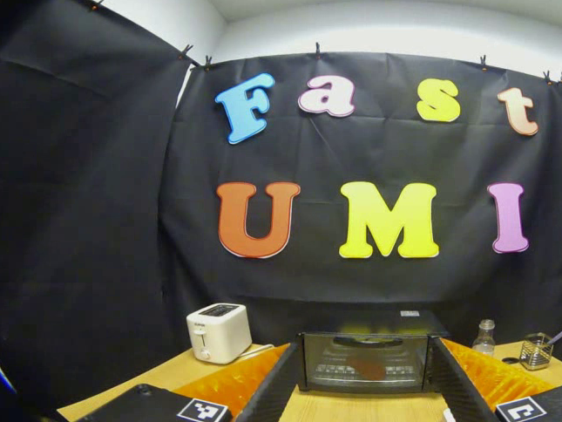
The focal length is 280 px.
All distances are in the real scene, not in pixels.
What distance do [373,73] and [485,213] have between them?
2.586 ft

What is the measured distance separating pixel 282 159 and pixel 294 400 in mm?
852

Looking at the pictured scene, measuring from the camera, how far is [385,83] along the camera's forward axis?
3.222 ft

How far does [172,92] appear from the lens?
40.15 inches

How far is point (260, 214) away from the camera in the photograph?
3.184 ft

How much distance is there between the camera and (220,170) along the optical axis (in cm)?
103.7

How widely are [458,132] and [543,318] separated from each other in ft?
2.908

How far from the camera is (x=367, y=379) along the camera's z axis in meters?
0.470

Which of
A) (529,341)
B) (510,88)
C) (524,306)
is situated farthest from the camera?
(510,88)

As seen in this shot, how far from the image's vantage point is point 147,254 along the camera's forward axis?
36.16 inches

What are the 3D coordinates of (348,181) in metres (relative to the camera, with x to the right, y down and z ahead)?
(0.228, -0.116, 0.938)

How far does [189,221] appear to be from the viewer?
0.974m

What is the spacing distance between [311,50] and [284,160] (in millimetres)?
724

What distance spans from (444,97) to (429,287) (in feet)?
2.851

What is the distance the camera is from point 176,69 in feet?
3.394

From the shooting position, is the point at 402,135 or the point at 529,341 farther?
the point at 402,135

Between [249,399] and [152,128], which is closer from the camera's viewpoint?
[249,399]

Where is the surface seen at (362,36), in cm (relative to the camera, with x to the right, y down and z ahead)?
(32.2, -102.8, 113.0)

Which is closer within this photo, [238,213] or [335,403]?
[335,403]

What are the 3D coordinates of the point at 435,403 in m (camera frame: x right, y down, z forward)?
(0.282, 0.464, 0.384)

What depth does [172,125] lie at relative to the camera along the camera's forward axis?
3.420ft

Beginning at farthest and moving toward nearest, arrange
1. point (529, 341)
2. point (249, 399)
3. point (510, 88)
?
point (510, 88) → point (529, 341) → point (249, 399)

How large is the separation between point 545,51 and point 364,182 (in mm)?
1645
